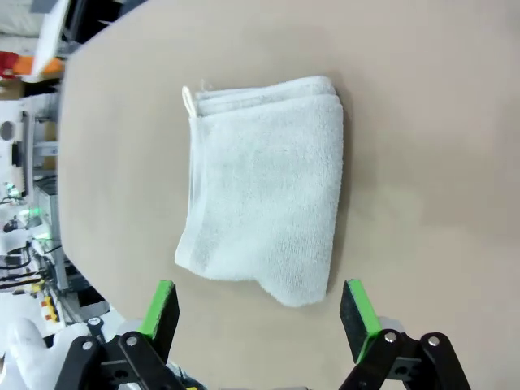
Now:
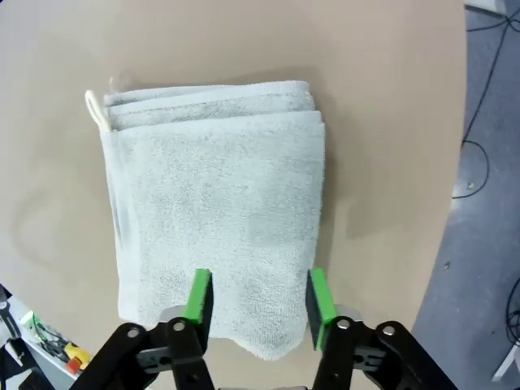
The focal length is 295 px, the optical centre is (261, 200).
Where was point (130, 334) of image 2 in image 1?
on the gripper
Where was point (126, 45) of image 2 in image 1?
[491, 67]
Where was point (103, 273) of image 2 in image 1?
hidden
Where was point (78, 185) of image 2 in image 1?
[375, 218]
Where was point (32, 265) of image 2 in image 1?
[198, 302]
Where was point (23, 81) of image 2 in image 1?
[266, 66]
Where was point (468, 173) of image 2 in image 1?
out of view
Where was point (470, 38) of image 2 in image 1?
out of view
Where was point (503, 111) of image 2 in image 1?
out of view
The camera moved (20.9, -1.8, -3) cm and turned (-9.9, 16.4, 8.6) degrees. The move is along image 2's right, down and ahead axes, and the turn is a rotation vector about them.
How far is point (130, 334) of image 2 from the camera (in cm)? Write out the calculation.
Same point in image 1: it moves with the camera, so can't triangulate
Depth ≈ 9.0 cm
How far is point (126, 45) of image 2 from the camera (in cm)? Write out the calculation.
Same point in image 1: (491, 67)
Lens distortion: too large to triangulate
Depth ≈ 19.6 cm
